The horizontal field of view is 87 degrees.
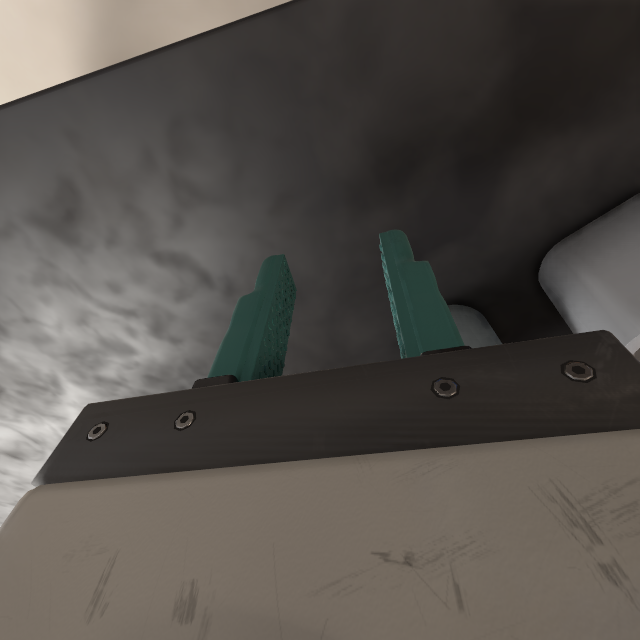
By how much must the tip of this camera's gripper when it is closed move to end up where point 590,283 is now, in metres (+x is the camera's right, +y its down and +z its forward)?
(0.108, 0.010, -0.008)

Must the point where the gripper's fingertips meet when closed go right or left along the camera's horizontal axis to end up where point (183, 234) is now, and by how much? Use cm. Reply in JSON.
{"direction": "left", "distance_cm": 7.9}

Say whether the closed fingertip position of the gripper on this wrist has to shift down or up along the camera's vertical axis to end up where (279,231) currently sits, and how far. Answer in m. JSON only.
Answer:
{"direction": "up", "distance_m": 0.020}

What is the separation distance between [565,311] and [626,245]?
35 mm

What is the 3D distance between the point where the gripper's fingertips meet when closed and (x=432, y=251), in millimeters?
60

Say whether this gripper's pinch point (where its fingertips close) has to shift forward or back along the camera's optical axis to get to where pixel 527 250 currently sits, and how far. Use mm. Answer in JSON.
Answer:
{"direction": "forward", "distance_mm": 24}

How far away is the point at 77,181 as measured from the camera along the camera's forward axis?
0.531 feet

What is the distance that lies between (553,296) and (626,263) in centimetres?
3.3

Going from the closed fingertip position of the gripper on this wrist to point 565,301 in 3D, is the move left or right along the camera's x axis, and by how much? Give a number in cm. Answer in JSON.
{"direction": "right", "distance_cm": 10.6}

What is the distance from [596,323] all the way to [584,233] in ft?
0.164

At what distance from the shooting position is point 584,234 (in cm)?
15.8

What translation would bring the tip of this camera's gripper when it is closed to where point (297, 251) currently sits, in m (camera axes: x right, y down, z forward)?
(-0.019, -0.011, 0.030)

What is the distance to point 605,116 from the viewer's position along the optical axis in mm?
136

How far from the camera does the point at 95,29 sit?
730 mm

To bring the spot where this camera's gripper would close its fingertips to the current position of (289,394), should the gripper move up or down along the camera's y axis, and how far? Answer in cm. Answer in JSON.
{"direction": "down", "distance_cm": 4.0}

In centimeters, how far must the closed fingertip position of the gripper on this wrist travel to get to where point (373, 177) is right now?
4.4

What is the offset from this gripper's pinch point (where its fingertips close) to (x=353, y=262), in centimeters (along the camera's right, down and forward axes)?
(1.1, -0.6, 3.3)

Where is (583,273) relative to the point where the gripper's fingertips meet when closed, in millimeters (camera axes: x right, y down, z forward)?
(109, 5, -3)

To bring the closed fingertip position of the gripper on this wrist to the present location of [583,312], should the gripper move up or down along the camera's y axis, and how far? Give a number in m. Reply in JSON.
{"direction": "down", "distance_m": 0.022}

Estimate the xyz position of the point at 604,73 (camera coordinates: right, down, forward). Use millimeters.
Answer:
(108, -94, 128)
